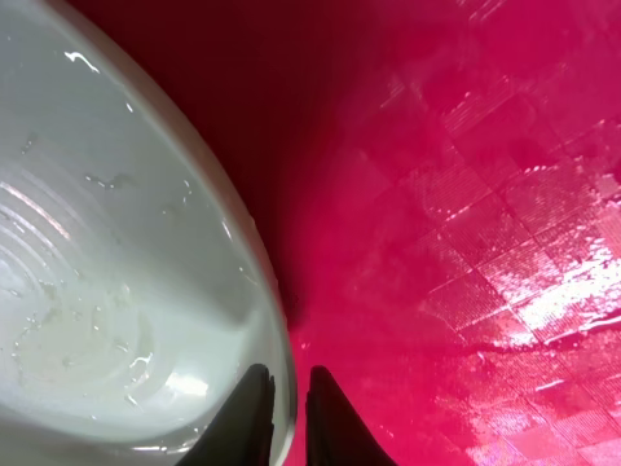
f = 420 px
### Robot, how far forward along the approach axis is the white plate at (75, 342) from your fingertips?
2.6 centimetres

### Test item: indicate whether the white plate at (75, 342) is located left or right of the gripper.
Left

